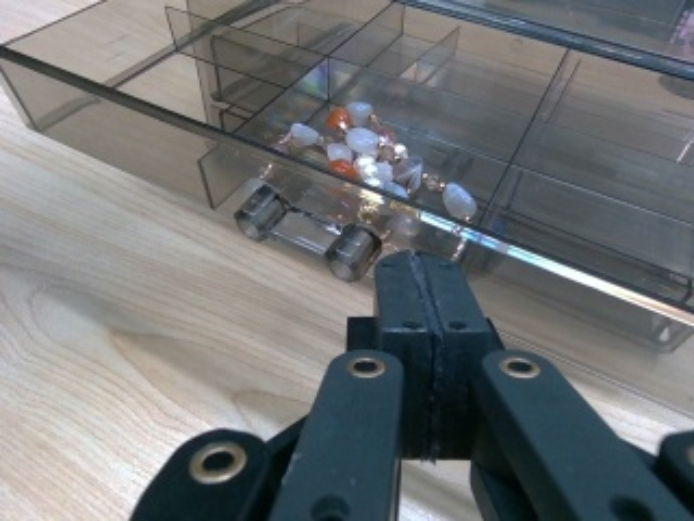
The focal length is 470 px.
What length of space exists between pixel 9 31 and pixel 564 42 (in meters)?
0.40

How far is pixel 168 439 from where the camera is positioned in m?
0.16

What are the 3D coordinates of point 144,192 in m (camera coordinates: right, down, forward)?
(-0.101, -0.034, 0.242)

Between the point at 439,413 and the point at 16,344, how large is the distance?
0.17 metres

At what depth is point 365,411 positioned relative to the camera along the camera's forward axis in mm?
61

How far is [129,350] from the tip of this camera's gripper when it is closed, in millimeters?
121

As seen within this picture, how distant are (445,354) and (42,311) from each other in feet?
0.58

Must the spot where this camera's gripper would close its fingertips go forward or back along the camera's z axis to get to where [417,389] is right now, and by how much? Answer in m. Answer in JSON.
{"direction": "back", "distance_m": 0.033}

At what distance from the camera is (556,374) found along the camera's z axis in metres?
0.07

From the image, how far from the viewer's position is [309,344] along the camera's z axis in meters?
0.18

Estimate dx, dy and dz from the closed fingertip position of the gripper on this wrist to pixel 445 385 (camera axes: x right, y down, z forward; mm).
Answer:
(1, 14, -35)

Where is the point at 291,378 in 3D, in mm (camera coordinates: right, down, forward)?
(-20, 43, 174)

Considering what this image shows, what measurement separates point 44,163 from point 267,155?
18.7 centimetres

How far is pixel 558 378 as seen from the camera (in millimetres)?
66

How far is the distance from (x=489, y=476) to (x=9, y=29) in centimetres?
44.7

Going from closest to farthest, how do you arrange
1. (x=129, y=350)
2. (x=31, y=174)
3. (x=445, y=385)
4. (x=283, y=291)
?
(x=445, y=385), (x=129, y=350), (x=283, y=291), (x=31, y=174)

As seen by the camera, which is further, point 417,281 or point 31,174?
point 31,174

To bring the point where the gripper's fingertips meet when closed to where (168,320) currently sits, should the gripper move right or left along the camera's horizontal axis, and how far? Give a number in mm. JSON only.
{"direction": "left", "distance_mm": 85}

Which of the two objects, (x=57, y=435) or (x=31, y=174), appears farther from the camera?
(x=31, y=174)

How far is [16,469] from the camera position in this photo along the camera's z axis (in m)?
0.15

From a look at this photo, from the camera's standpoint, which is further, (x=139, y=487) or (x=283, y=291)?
(x=283, y=291)

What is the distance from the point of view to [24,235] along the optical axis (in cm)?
21.8

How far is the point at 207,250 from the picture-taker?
0.709 feet

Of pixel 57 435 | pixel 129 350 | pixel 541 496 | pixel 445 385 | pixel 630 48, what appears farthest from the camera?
pixel 129 350

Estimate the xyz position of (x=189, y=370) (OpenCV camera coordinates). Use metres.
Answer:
(-0.057, 0.040, 0.176)

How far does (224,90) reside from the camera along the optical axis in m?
0.22
